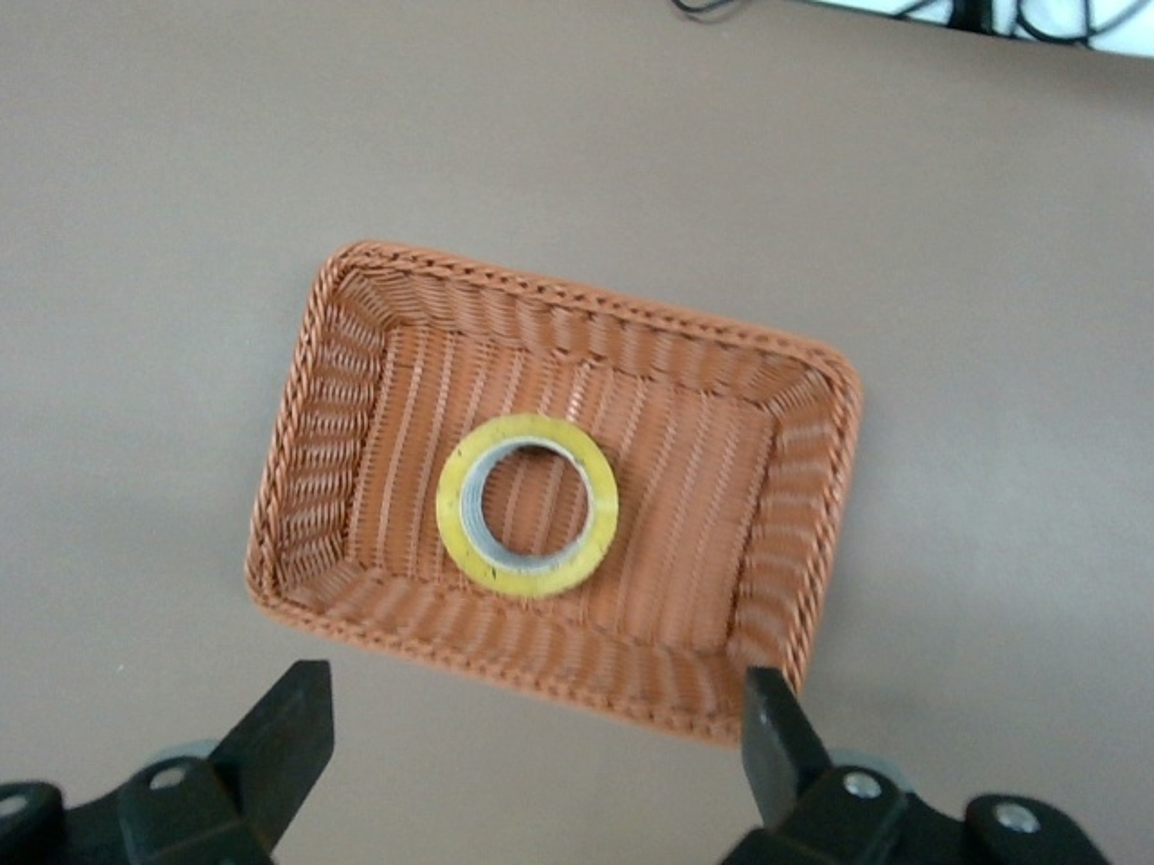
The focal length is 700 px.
<question>Holding which one near the lens would let the robot see less of the scene, the tape or the yellow woven tray @ column 723, row 422?
a) the yellow woven tray
b) the tape</question>
<answer>a) the yellow woven tray</answer>
<question>Would someone be mistaken to describe the yellow woven tray @ column 723, row 422 as smaller than the tape?
a) no
b) yes</question>
<answer>b) yes</answer>
